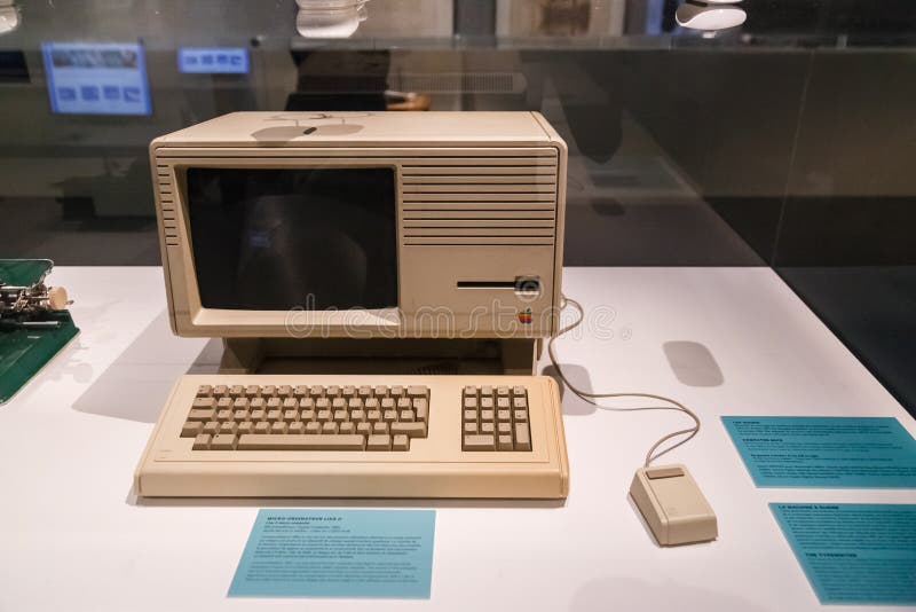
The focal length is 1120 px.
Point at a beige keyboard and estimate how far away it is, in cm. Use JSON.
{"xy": [358, 437], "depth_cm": 125.8}
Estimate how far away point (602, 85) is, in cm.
179.7
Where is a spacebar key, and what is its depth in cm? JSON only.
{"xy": [300, 441], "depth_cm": 125.4}
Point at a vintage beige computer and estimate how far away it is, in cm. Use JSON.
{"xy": [362, 305], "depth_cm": 137.4}
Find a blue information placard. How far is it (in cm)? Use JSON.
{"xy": [337, 555], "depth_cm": 117.1}
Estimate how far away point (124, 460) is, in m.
1.33
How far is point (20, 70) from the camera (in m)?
1.79
